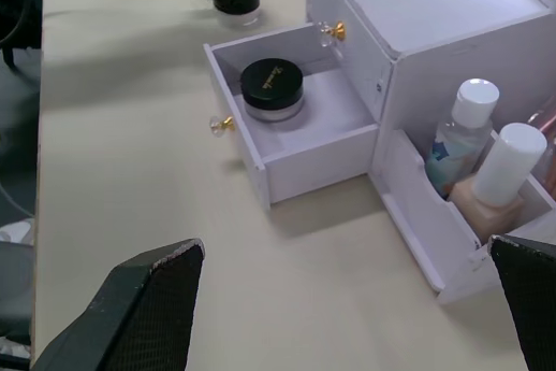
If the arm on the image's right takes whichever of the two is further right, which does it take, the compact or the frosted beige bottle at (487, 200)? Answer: The frosted beige bottle
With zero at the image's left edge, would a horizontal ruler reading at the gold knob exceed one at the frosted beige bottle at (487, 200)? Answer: No
